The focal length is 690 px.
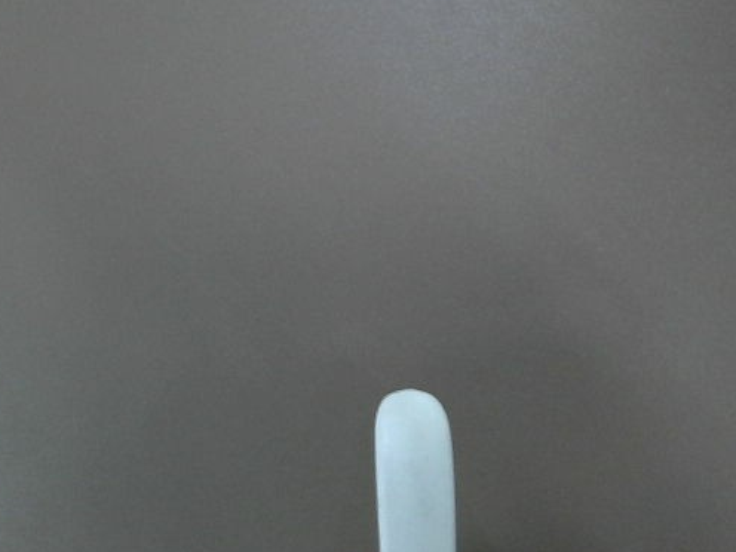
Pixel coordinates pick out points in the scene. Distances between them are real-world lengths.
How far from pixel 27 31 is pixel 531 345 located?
0.908 feet

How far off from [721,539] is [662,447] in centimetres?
3.2

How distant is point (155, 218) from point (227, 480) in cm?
11.3

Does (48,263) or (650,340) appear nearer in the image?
(650,340)

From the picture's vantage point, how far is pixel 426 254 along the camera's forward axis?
25.7 cm

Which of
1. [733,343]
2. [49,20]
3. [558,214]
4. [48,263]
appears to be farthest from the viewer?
[49,20]

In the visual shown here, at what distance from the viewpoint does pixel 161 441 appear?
0.908 feet

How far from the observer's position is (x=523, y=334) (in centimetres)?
24.3

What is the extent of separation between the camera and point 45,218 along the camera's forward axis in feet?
1.015

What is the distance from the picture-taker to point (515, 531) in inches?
9.19

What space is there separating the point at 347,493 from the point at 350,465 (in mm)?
10

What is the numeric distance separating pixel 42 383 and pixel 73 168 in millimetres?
97

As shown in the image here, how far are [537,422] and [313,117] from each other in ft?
0.479

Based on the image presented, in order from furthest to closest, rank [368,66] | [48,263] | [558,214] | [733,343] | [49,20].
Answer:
[49,20] → [48,263] → [368,66] → [558,214] → [733,343]

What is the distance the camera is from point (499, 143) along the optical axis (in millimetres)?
255

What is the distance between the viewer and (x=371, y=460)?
251 mm

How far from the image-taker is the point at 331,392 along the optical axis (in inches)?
10.22

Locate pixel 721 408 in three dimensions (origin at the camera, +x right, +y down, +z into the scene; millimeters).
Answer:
(114, 43, 221)

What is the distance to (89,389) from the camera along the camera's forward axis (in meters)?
0.290

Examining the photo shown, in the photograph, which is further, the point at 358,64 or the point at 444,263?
the point at 358,64

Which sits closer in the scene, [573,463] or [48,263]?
[573,463]

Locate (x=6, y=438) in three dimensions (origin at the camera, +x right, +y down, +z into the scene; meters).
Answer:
(-0.159, 0.071, 0.298)

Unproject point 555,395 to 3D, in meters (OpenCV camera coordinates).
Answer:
(0.064, 0.041, 0.236)
